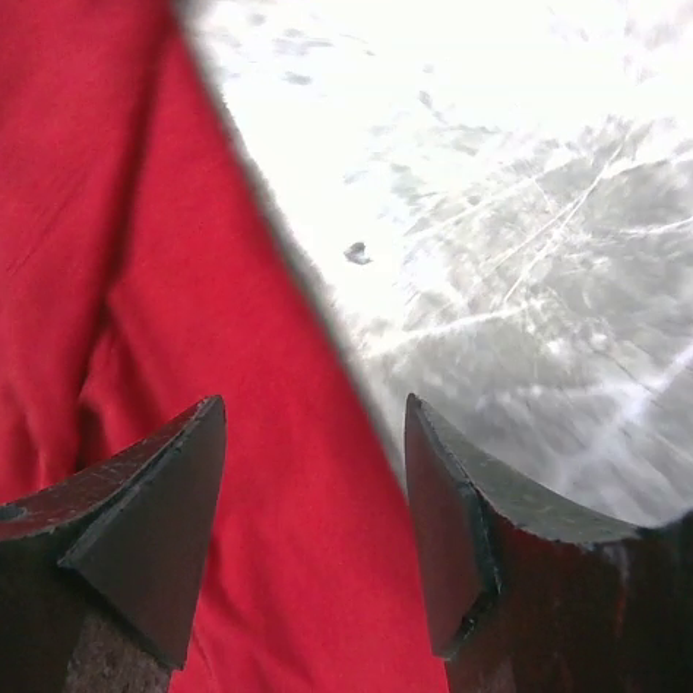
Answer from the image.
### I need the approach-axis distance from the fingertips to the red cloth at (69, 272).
7.6 cm

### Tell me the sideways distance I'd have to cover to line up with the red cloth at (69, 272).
left 9.5 cm

